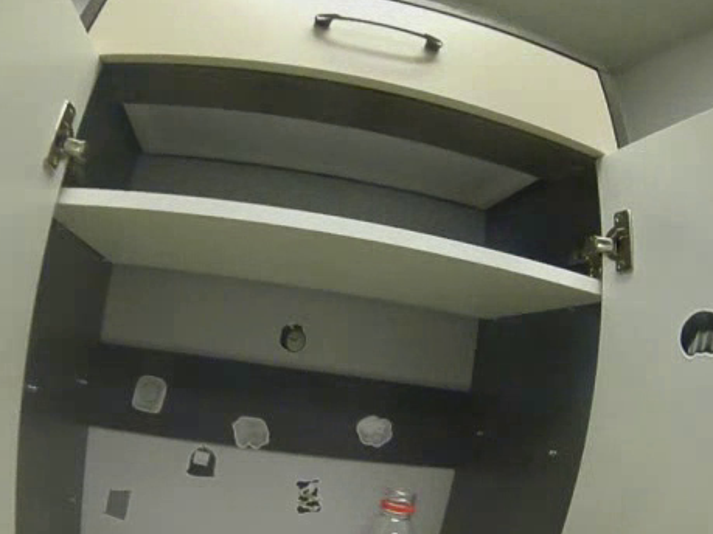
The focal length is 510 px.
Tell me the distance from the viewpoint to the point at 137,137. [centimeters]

55.8

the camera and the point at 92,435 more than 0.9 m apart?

no

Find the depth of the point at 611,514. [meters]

0.318

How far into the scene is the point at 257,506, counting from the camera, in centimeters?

54.4

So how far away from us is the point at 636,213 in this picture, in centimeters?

40.5

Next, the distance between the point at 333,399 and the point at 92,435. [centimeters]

31.2

